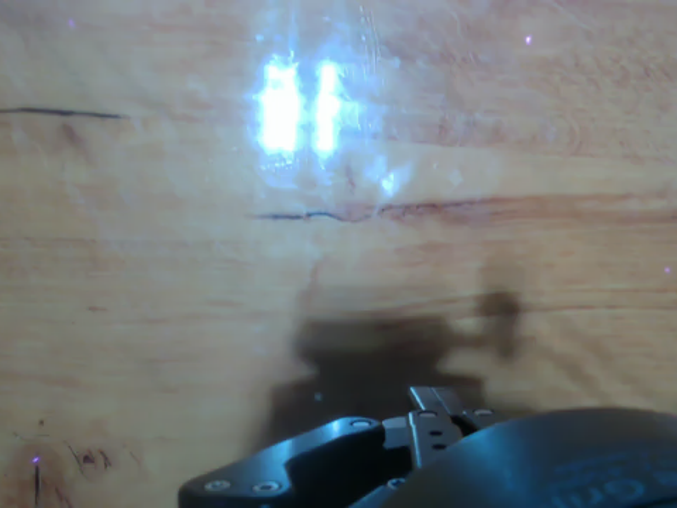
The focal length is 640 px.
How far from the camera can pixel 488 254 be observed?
0.426m

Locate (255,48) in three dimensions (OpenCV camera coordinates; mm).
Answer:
(-54, -134, 415)

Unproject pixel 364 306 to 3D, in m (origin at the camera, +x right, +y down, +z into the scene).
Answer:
(0.018, 0.036, 0.428)

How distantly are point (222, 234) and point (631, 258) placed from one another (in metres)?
0.271

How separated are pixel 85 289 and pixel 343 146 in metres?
0.198

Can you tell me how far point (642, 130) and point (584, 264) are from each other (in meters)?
0.094

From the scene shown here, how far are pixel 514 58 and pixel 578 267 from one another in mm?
143

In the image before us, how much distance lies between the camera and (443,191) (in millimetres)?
422

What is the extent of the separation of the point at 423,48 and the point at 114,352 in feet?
0.943

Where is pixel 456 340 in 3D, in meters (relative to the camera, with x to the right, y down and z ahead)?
(0.079, 0.058, 0.431)

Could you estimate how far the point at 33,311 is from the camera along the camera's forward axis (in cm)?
42.6

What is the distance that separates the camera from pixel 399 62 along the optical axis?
417mm

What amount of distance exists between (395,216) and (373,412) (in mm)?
134

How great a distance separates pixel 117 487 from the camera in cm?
43.7

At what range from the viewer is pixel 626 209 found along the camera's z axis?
424 millimetres

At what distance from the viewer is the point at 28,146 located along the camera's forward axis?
41.9cm

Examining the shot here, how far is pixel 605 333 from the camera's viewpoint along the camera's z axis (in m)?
0.431

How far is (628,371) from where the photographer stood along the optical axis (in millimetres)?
434
